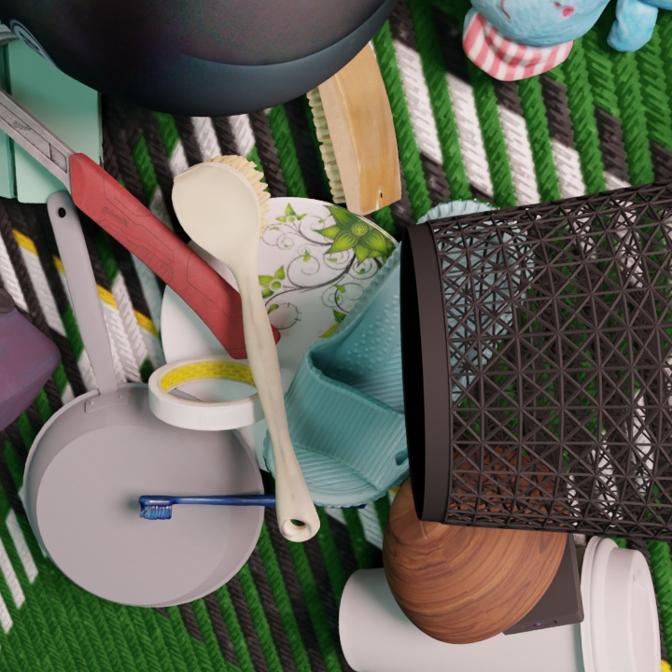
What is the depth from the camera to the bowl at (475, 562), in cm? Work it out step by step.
Edge pixels: (385, 526), (551, 584)
Physical size across the view ≈ 12.4 cm
Size in the image = √((551 - 385)² + (584 - 526)²) = 176 px
Focal length ≈ 860 px
Depth = focal length · physical size / size in the image = 860 · 12.4 / 176 = 60.6 cm
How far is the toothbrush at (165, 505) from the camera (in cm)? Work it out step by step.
Edge pixels: (140, 506), (275, 506)
Physical size across the view ≈ 10.5 cm
Size in the image = 275 - 140 = 135 px
Depth = focal length · physical size / size in the image = 860 · 10.5 / 135 = 66.9 cm
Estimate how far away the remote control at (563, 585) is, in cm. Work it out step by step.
Edge pixels: (572, 534), (506, 634)
Physical size across the view ≈ 8.5 cm
Size in the image = √((572 - 506)² + (634 - 534)²) = 120 px
Depth = focal length · physical size / size in the image = 860 · 8.5 / 120 = 60.9 cm
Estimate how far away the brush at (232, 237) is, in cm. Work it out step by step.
Edge pixels: (196, 164), (317, 533)
Physical size across the view ≈ 26.3 cm
Size in the image = √((317 - 196)² + (533 - 164)²) = 388 px
Depth = focal length · physical size / size in the image = 860 · 26.3 / 388 = 58.3 cm
